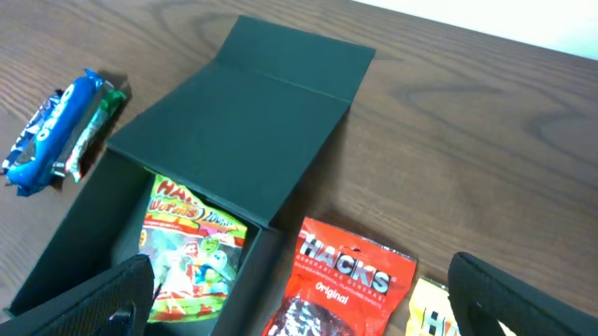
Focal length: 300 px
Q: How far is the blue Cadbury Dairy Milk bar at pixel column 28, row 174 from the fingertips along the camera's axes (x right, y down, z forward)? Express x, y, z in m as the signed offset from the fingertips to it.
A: (-0.340, -0.025, 0.286)
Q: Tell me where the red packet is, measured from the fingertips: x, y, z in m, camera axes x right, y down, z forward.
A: (0.052, 0.066, 0.186)
